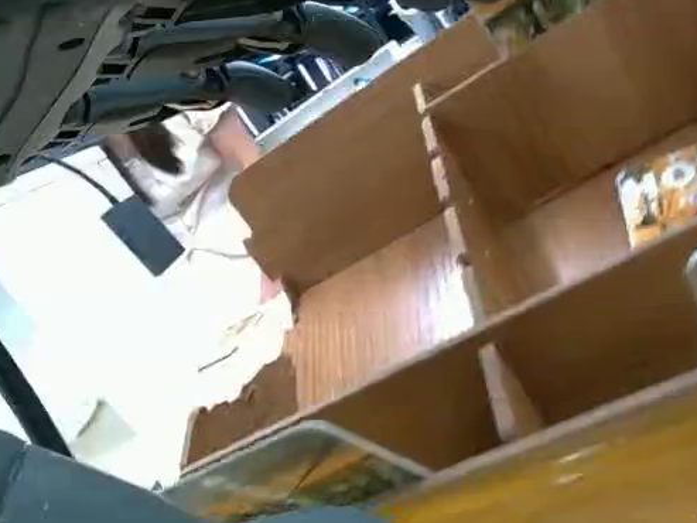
Is pixel (458,406) farther from the camera than pixel (440,250)?

no

Find the depth of pixel (627,382). Give it in cm.

~13.6cm

distance from pixel (440,250) to pixel (219,412)? Give it in cm.

~10.2cm

Give me the range from the camera to pixel (219,412). Give it in cm.

~19.4cm

Estimate the camera's range to pixel (520,354). Give it in cm.

~13.5cm

Is the camera more than 10cm away from pixel (689,332)?

yes

How far off is pixel (520,354) from pixel (627,382)? Give it in cm.

~2.6cm

